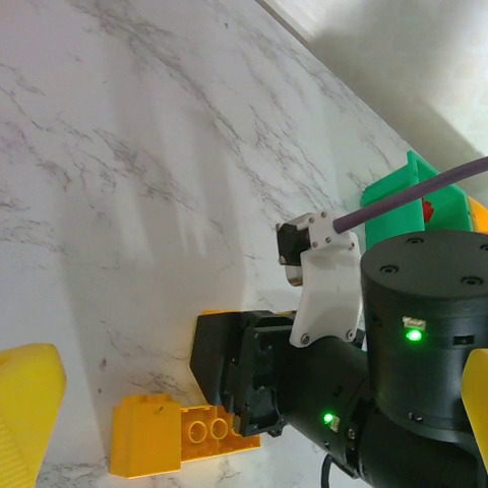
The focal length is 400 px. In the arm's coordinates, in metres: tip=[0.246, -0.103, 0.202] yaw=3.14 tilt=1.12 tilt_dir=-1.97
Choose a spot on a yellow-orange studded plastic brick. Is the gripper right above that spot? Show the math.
Yellow-orange studded plastic brick: at (182, 438)
Where the gripper would land: (59, 405)
Error right in the picture ≈ 0.072 m
Error up in the picture ≈ -0.016 m
Picture right, in the arm's axes = (cos(yaw), sin(yaw)) = (cos(3.14), sin(3.14)) = (-1.000, 0.002)
Picture up, in the arm's axes = (-sin(yaw), cos(yaw)) = (-0.002, -1.000)
Move = error right · picture right + error up · picture up = 0.072 · (-1.000, 0.002) + (-0.016) · (-0.002, -1.000) = (-0.072, 0.016) m
Goal = tip + move = (0.246, -0.103) + (-0.072, 0.016) = (0.174, -0.087) m
Length of the move = √((-0.072)² + 0.016²) = 0.074 m
Lined up (within 0.02 m)? 0.074 ≥ 0.02, so no
